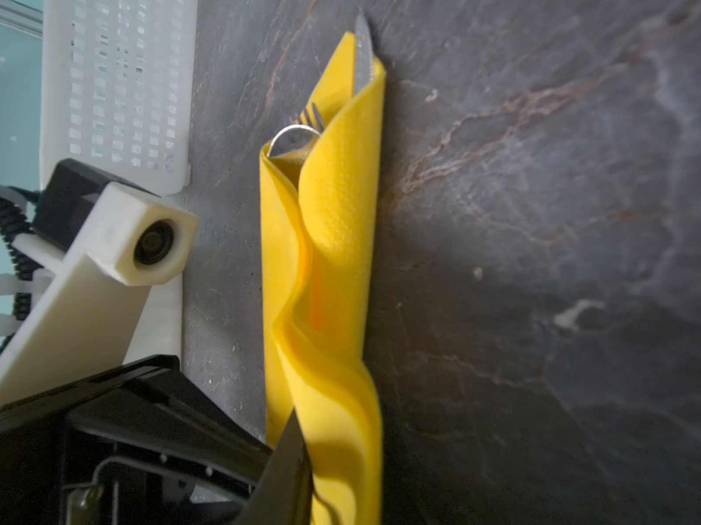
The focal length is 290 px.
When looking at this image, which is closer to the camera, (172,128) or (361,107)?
(361,107)

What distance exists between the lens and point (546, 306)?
0.213 feet

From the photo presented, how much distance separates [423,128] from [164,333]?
29.4cm

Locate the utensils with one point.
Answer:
(291, 136)

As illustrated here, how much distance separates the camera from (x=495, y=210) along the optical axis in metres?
0.072

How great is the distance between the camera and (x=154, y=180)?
0.857 ft

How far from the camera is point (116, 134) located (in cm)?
23.0

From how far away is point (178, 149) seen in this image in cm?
27.4

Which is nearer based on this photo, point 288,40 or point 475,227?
point 475,227

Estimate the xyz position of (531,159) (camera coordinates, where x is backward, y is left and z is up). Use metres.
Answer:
(-0.067, -0.039, 0.021)

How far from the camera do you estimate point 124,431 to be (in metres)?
0.091

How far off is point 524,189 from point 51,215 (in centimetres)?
15.3

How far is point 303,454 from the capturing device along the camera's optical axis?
0.239 ft

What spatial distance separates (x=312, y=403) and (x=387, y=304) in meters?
0.037

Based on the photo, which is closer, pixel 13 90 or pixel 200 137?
pixel 200 137

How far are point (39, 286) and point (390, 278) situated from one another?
5.52 inches

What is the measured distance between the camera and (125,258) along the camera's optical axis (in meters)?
0.100

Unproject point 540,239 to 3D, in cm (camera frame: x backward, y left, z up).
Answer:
(-6.5, -4.0, 0.5)
